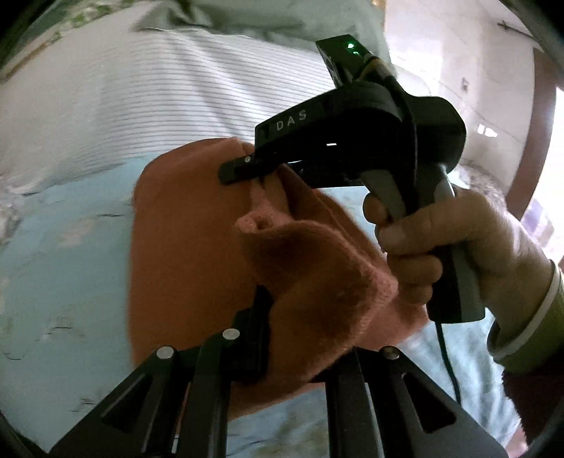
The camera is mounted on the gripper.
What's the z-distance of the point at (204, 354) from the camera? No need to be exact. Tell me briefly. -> The depth is 0.07 meters.
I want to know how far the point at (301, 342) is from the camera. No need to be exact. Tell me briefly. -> It's roughly 0.07 meters from the lens.
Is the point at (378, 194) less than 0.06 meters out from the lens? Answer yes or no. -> no
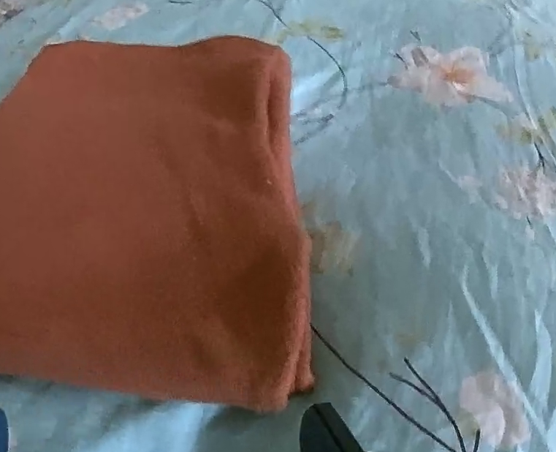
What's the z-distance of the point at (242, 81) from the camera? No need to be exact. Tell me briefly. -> The depth is 0.28 meters.
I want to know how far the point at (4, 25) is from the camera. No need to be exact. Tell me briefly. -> It's roughly 0.53 meters from the lens.
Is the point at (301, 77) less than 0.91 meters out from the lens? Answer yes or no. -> yes
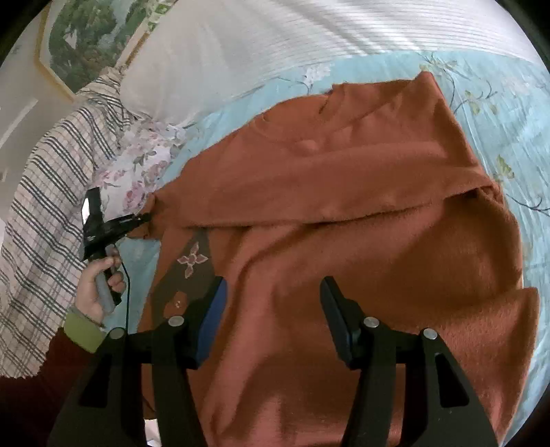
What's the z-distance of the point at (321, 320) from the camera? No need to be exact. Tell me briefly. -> The depth is 0.15 meters.
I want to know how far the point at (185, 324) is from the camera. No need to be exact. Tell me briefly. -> It's roughly 0.07 meters from the lens.
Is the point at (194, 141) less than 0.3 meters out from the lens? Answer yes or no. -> no
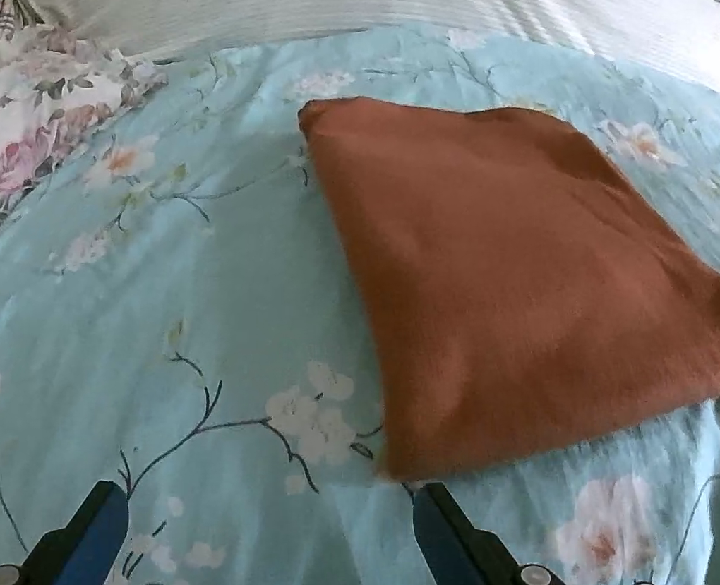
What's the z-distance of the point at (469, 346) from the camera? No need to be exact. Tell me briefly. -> The depth is 0.18 meters.
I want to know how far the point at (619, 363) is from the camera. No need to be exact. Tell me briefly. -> It's roughly 0.17 meters from the lens.
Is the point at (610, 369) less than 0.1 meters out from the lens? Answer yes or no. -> no
